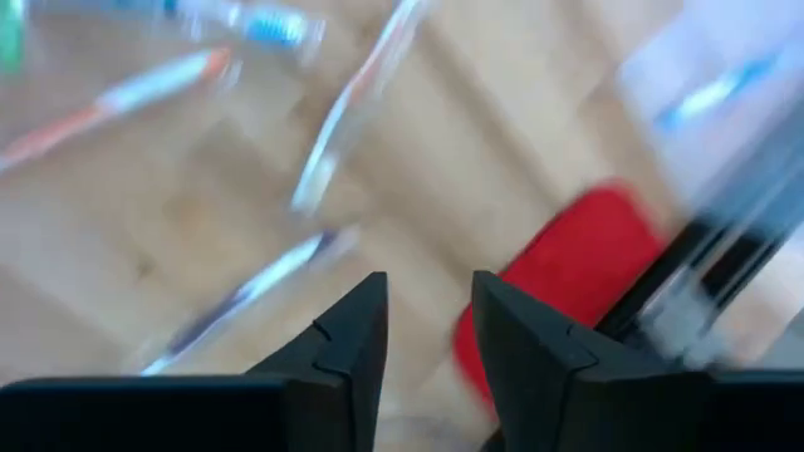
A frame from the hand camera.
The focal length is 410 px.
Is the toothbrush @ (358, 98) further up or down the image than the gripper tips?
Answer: up
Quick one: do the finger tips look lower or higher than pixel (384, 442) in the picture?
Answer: higher
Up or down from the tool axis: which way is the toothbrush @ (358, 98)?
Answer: up
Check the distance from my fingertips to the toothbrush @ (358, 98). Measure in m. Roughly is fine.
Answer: 0.16
